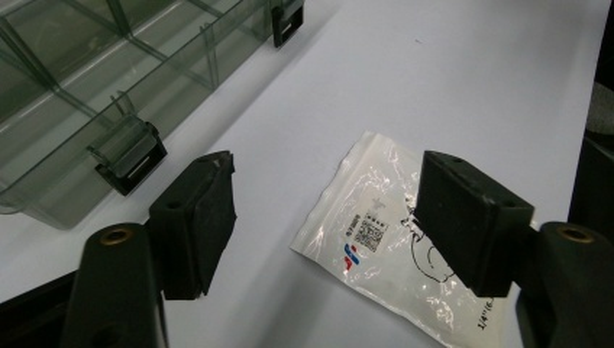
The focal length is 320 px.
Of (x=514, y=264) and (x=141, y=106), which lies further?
(x=141, y=106)

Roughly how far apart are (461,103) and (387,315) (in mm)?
136

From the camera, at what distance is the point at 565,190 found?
0.581 feet

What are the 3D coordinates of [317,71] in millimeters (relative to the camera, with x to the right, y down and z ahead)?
(6, -62, 189)

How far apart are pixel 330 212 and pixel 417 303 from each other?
0.06 metres

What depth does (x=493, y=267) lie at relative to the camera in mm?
77

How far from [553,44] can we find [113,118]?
29.7cm

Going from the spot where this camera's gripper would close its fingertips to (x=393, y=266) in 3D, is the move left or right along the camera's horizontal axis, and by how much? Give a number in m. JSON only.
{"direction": "right", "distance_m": 0.030}

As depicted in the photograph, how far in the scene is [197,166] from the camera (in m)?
0.09

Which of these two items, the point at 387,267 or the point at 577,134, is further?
the point at 577,134

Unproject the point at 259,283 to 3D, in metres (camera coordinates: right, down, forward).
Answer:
(-0.020, 0.046, 0.132)

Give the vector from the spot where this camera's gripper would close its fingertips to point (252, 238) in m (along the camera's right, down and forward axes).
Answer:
(-0.034, 0.021, 0.026)

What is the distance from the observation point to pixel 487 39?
22.8 cm

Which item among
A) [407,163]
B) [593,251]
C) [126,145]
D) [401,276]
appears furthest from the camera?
[407,163]

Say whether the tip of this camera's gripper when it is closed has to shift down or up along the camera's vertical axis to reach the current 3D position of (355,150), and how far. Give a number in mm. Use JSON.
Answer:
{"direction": "up", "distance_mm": 20}

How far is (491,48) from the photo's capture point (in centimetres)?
22.4

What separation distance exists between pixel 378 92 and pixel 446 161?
10.5cm

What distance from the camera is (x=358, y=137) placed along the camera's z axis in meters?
0.17

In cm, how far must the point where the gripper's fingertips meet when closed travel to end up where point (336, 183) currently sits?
4.4

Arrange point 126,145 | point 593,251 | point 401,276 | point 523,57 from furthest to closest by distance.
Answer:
point 523,57 > point 401,276 > point 126,145 > point 593,251

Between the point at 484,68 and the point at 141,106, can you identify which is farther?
the point at 484,68

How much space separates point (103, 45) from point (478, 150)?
21.7 cm

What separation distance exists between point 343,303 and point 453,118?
0.420ft

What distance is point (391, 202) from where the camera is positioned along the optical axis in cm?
15.6

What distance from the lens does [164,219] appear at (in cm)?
6.9

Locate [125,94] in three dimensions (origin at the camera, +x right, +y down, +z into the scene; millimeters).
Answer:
(-67, -29, 115)

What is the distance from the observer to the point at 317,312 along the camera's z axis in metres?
0.13
